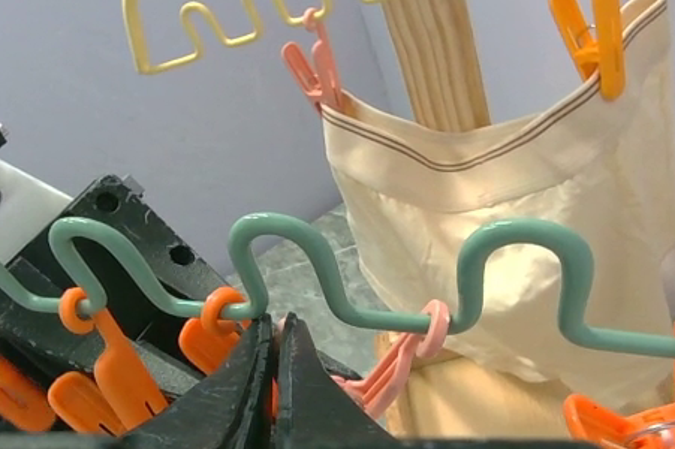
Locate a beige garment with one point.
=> [515, 174]
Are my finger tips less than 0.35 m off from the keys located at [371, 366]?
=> Not found.
